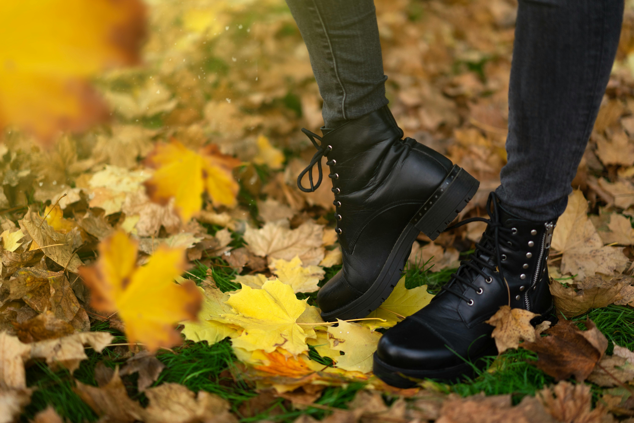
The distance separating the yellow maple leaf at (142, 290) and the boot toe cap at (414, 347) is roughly 30 cm.
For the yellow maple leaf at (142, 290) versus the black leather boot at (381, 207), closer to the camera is the yellow maple leaf.
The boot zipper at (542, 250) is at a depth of 65 cm.
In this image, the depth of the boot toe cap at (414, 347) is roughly 61 cm.
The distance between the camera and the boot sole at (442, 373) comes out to 62 cm.
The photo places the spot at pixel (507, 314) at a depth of 63 cm.
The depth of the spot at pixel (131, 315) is 56 cm.
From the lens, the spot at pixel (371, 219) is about 71 cm away.
